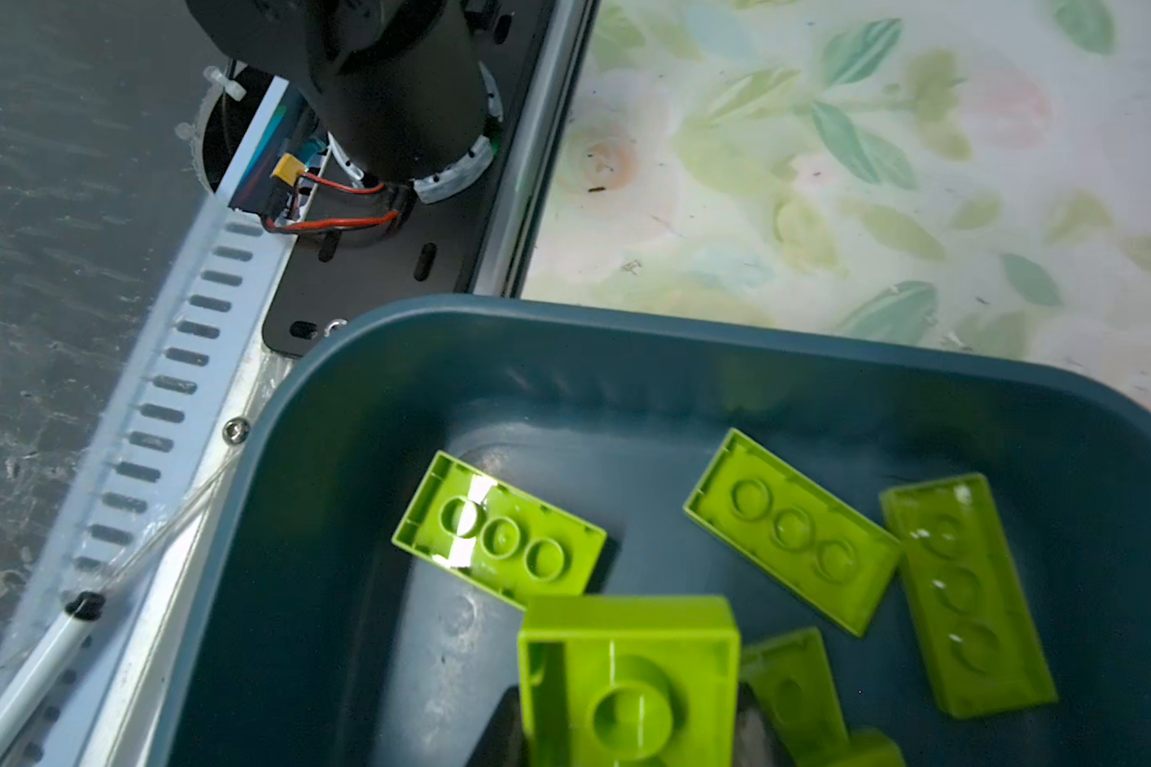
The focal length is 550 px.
If a flashlight at the lime green lego at 626,663 were aimed straight at the green brick at 811,541, which way across the photo would its beam point, left or right?
right
Camera's view: is leftward or rightward the way to push the green brick at 811,541 so it ends up touching the lime green lego at 626,663?
leftward
For the green brick at 811,541 and the lime green lego at 626,663 to be equally far from the camera by moving only the lime green lego at 626,663, should the lime green lego at 626,663 go away from the camera or toward the camera?
away from the camera
